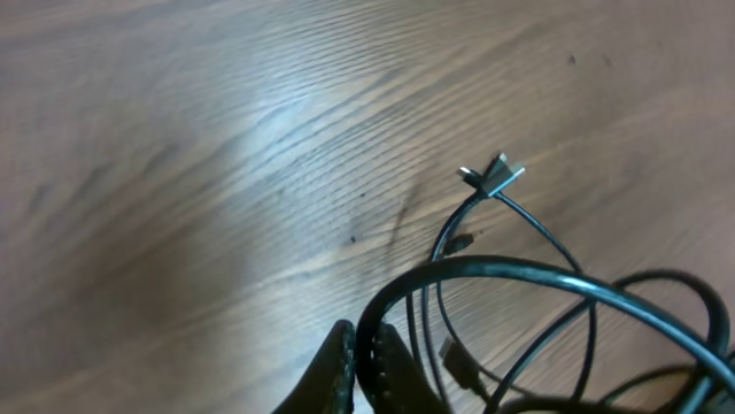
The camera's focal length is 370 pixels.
Pixel x=407, y=79 — depth, in mm? -> Pixel x=407, y=79 has a depth from the camera of 319 millimetres.
How far from pixel x=701, y=231 is pixel x=523, y=124, in mm? -> The distance separating pixel x=523, y=124 and pixel x=701, y=231 is roughly 307 millimetres.
In this image, which is closer: pixel x=361, y=270 or pixel x=551, y=68? -> Measured from the camera, the closer of pixel x=361, y=270 and pixel x=551, y=68 is pixel x=361, y=270.
What distance separates pixel x=467, y=106 from the camera, in mm? -> From the lens, pixel x=467, y=106 is about 341 millimetres away.
distance camera pixel x=523, y=124
Answer in mm. -> The distance between the lens and pixel x=523, y=124 is 363 millimetres.
